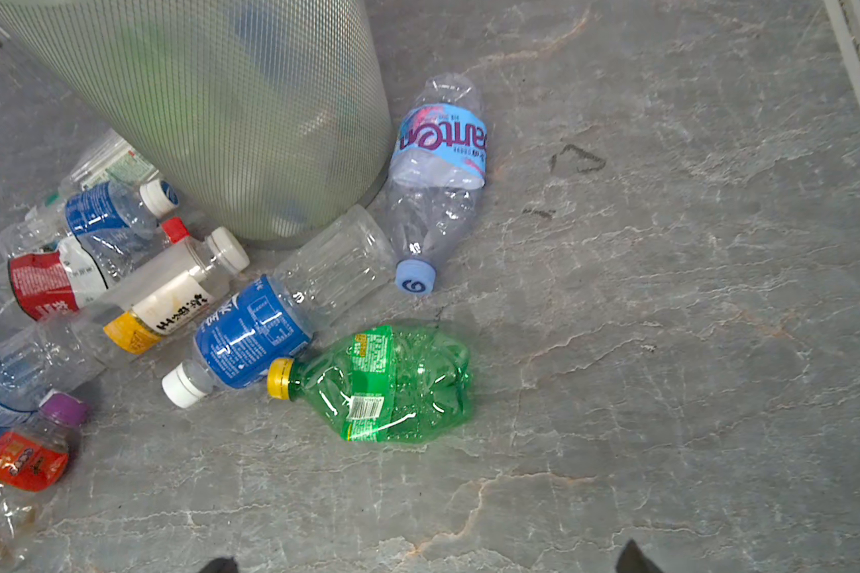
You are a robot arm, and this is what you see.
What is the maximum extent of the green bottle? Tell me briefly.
That's around 150 millimeters.
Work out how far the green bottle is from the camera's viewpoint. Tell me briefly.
Close to 333 millimeters.
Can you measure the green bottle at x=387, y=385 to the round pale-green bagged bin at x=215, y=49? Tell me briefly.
About 227 millimeters apart.
